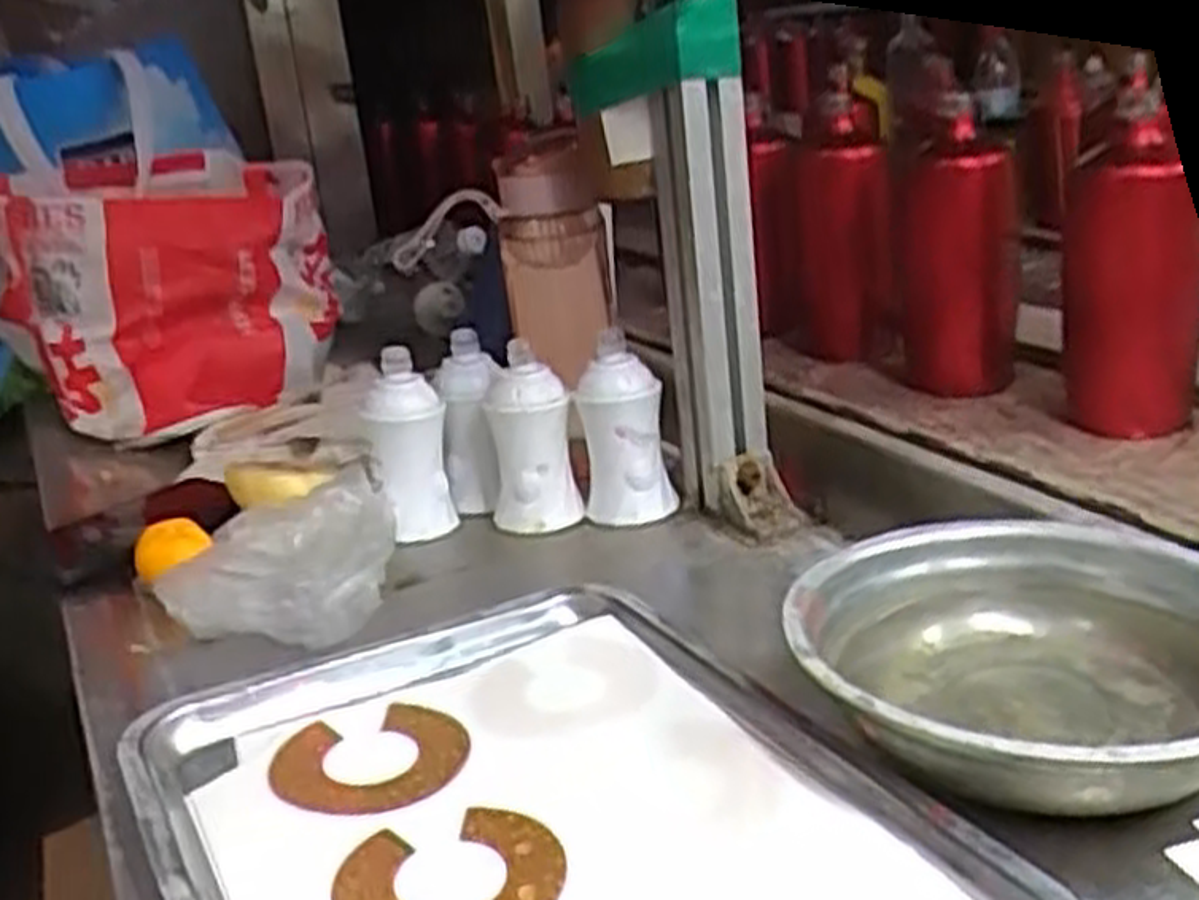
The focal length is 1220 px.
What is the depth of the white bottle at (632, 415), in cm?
77.9
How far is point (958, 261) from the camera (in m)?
0.85
